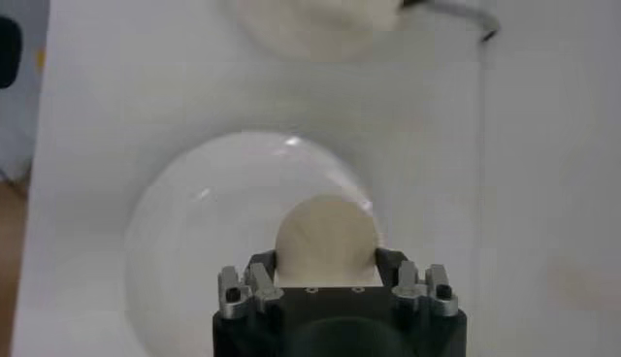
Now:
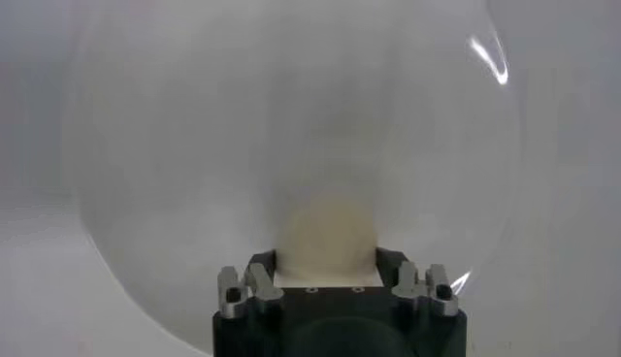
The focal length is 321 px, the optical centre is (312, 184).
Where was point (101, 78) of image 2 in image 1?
[144, 223]
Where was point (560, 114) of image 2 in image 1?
[418, 240]
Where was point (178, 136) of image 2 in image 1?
[180, 251]
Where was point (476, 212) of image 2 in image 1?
hidden
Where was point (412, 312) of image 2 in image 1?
on the gripper
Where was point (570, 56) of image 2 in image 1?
[423, 205]
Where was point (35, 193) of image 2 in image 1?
[93, 281]
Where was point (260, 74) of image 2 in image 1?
[230, 217]
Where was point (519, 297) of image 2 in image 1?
out of view
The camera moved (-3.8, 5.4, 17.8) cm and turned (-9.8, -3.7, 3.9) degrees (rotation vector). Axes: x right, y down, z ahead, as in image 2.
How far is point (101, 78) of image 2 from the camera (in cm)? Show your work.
Match in image 1: (144, 223)
Lens distortion: small
With the camera's turn undone = (144, 223) rotated by (9.8, 3.7, -3.9) degrees = (172, 178)
Shift in y = 178 - 78 = 100 px
Pixels from centre = 178 - 184 = -6 px
Depth = (focal length * move down - pixels from centre * move ahead) / shift = (321 * 5.4 - (-6) * 17.8) / 100 = (1733.4 - (-106.8)) / 100 = 1840.2 / 100 = 18.4 cm
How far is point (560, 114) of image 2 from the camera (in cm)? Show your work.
Match in image 1: (418, 240)
Lens distortion: small
With the camera's turn undone = (418, 240) rotated by (9.8, 3.7, -3.9) degrees = (442, 177)
Shift in x = 442 - 560 = -118 px
Pixels from centre = 442 - 312 = 130 px
Depth = (focal length * move right - pixels from centre * move ahead) / shift = (321 * (-3.8) - 130 * 17.8) / (-118) = (-1219.8 - 2314) / (-118) = -3533.8 / (-118) = 29.9 cm
